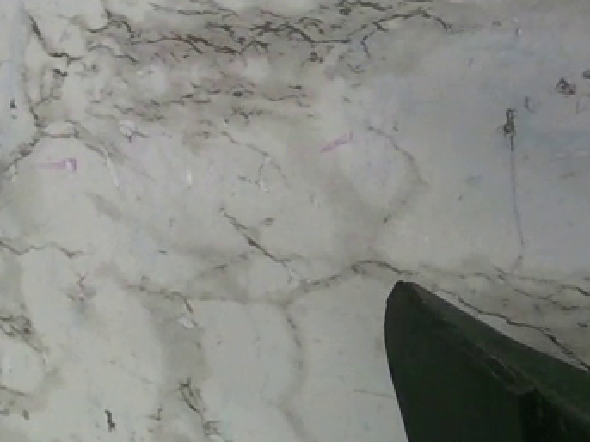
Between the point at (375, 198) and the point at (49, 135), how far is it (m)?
0.138 m
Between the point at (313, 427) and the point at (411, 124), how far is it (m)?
0.107 m
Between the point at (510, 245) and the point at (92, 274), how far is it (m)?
0.160 m
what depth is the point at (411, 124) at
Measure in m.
0.218 m
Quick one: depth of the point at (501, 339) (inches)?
4.5 in
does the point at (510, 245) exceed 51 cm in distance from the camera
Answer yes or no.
No
